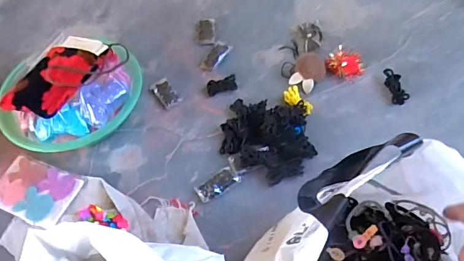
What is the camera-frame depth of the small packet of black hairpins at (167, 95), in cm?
78.0
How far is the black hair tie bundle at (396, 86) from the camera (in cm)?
74.9
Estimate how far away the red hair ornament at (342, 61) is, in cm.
77.6
